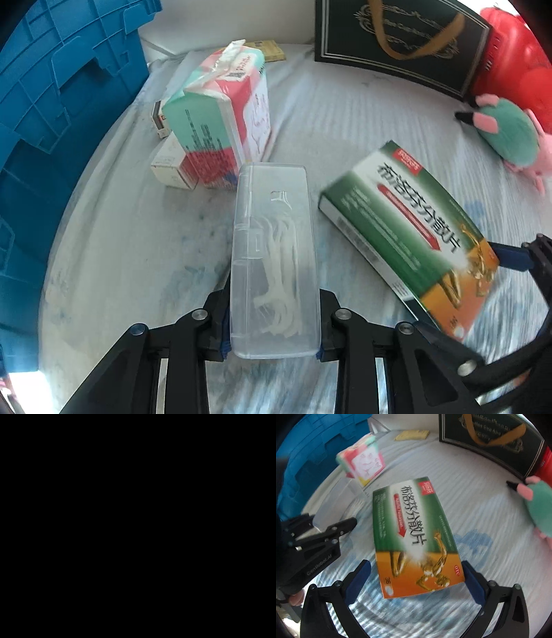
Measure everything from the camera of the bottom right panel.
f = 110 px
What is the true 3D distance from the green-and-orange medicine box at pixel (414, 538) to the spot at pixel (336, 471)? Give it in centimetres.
Approximately 32.8 cm

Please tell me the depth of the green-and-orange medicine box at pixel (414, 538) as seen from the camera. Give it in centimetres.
Approximately 10.6 cm

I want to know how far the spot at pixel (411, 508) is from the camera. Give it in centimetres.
Approximately 12.0 cm

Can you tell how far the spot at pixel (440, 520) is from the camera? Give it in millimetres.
Approximately 111 mm

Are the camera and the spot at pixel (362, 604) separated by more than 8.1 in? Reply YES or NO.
NO

